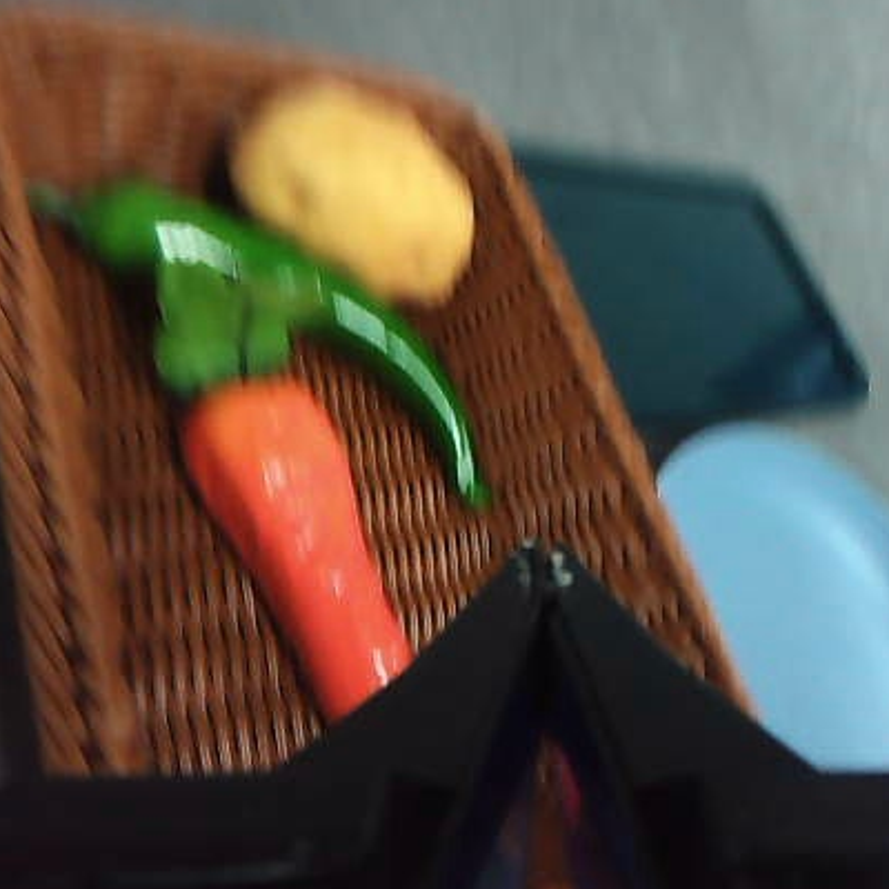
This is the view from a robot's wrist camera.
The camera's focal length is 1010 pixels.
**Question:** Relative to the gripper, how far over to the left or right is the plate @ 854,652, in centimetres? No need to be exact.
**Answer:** right: 14 cm

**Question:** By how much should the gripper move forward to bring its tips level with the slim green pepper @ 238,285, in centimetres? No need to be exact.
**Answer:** about 20 cm

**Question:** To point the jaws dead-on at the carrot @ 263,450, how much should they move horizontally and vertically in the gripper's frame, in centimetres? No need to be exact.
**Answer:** left: 8 cm, then down: 5 cm

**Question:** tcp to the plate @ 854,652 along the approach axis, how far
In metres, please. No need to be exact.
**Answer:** about 0.27 m

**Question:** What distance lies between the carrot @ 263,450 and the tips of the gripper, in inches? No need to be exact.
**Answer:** about 7 in

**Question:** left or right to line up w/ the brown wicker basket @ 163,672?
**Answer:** left

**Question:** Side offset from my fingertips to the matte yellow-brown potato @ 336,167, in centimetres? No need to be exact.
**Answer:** left: 7 cm

